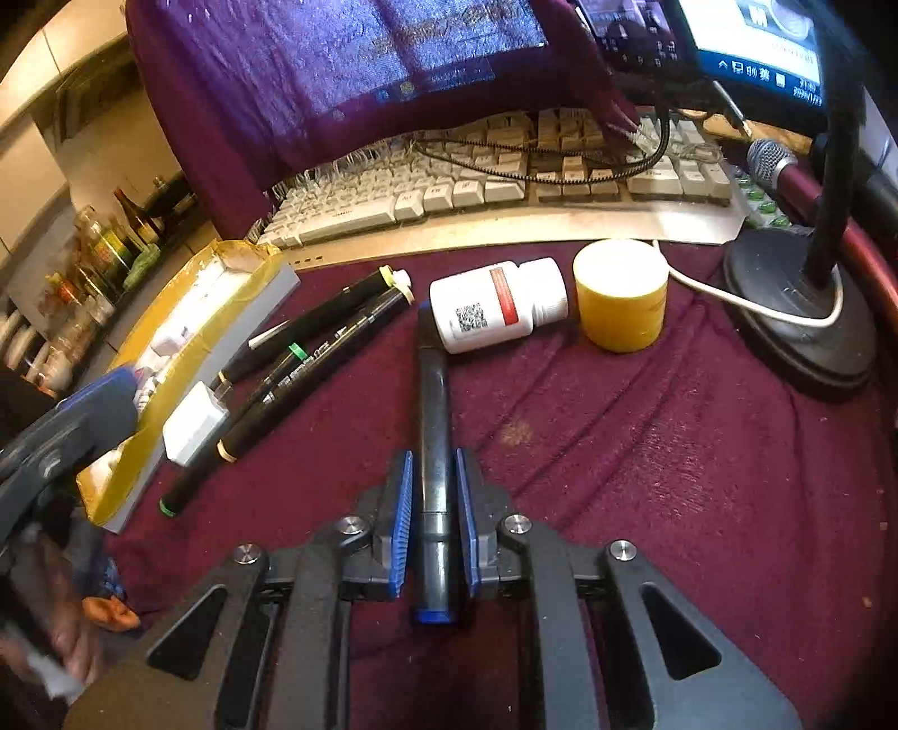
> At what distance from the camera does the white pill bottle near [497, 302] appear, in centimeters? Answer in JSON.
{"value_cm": 13.9}
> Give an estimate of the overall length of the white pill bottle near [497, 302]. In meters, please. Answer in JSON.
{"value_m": 0.057}
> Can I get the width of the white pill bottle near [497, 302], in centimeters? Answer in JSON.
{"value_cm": 3.2}
